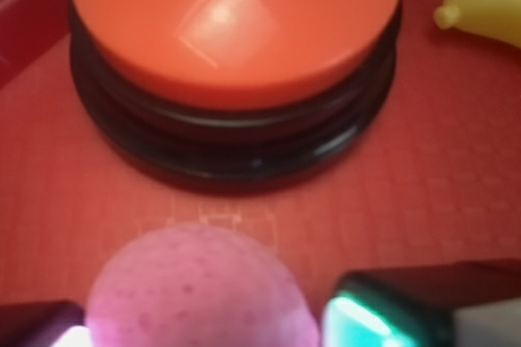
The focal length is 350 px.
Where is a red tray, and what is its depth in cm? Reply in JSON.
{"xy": [17, 200], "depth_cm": 9.0}
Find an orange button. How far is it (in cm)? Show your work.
Position in the image: (217, 27)
Edges: (87, 27), (384, 27)
Span in pixels = 384 - 87 = 297 px
Physical span ≈ 5.8 cm
Depth = focal length × physical span / span in pixels = 350 × 5.8 / 297 = 6.8 cm
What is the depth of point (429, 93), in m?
0.098
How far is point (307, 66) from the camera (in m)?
0.063
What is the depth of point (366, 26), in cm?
6.4
